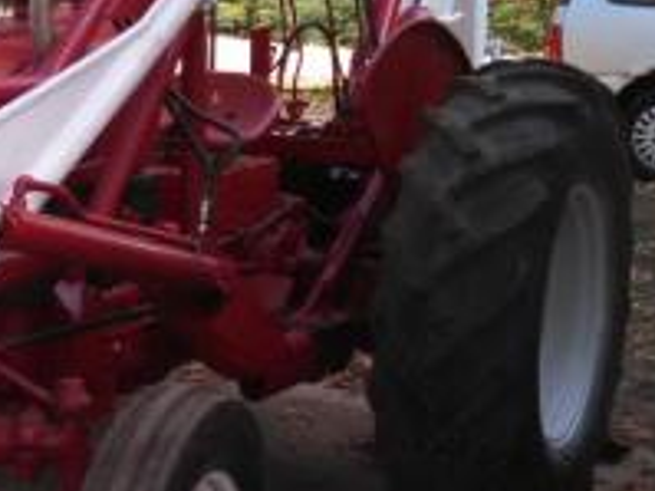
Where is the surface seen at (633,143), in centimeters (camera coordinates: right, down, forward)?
(195, -65, 1385)

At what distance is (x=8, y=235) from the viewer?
3.92 m

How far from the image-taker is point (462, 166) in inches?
199

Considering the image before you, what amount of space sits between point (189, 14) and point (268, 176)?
0.80 m

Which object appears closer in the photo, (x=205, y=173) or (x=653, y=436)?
(x=205, y=173)

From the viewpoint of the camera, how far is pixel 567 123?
5392 millimetres

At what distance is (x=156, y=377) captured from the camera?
522cm

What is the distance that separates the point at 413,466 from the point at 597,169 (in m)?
1.08

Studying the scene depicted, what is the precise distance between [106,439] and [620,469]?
291 centimetres

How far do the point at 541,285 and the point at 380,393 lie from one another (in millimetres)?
481

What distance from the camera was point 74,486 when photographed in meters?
4.48

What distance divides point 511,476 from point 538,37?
19405mm

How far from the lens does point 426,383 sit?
4.94 m

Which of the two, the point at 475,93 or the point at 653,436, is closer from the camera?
the point at 475,93

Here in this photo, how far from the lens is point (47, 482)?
6310 mm

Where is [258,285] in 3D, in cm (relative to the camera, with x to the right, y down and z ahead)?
(-18, 10, 538)

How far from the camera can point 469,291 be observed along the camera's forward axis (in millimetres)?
4934

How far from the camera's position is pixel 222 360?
16.7 feet

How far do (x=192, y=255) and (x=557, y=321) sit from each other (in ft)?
5.78

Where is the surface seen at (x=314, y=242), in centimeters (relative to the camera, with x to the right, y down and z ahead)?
(-4, -1, 580)
